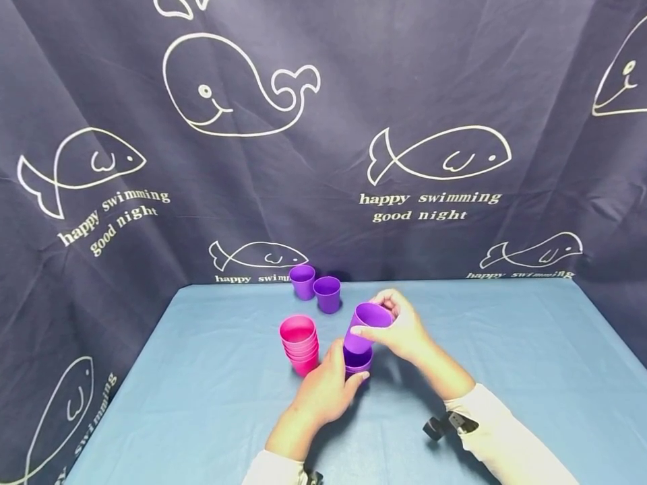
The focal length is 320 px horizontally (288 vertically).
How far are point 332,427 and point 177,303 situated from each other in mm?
501

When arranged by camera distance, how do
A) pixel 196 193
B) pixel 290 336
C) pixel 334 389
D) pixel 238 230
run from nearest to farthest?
pixel 334 389
pixel 290 336
pixel 196 193
pixel 238 230

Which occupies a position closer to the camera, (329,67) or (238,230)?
(329,67)

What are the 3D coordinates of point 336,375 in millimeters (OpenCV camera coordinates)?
(20, 231, 495)

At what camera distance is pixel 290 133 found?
0.51 metres

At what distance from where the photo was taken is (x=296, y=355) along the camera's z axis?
545mm

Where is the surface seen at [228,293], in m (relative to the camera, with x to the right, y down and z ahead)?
(-0.240, 0.145, 0.823)

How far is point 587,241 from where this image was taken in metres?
0.66

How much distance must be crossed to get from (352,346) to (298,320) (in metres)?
0.10

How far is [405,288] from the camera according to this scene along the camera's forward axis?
78.9cm

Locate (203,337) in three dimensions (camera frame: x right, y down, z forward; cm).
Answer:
(-26.4, 23.4, 71.9)

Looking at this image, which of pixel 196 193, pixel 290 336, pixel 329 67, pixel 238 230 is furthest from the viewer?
pixel 238 230

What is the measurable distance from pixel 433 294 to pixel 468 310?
9.0 centimetres

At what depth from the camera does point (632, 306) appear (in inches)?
22.69

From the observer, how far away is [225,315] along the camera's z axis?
0.78 metres

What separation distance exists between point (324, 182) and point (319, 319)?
36.0cm

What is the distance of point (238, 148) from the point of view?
541 mm

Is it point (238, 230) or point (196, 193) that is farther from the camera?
point (238, 230)

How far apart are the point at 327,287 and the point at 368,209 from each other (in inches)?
8.49

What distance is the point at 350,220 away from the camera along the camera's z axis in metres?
0.63

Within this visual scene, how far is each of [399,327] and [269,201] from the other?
1.163ft

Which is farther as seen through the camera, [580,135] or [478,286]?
[478,286]

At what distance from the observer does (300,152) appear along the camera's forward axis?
0.53m
